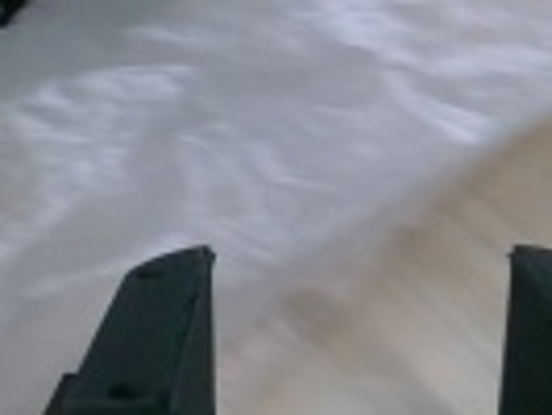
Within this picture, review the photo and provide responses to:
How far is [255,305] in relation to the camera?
14.0 centimetres

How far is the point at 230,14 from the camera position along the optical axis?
17.5 centimetres

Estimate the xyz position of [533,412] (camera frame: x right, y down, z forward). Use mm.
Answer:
(26, 21, 90)

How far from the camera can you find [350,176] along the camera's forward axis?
0.498 feet

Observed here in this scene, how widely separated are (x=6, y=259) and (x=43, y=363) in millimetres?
20

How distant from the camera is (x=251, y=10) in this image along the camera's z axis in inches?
6.92

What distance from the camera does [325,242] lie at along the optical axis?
14.6 cm

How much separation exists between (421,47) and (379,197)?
34 mm

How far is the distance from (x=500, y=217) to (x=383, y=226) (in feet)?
0.063

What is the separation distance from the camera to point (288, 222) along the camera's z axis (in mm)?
148

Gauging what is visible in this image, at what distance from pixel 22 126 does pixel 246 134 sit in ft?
0.133

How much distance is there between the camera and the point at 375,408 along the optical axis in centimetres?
12.9

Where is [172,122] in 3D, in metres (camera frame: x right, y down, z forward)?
(-0.018, -0.015, 0.161)

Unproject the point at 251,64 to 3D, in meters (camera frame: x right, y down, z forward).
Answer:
(-0.004, -0.026, 0.167)

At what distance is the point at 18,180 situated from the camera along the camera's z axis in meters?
0.156

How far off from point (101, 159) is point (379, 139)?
48 millimetres

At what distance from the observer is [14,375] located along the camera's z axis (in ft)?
0.446

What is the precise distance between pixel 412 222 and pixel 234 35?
5.2 cm
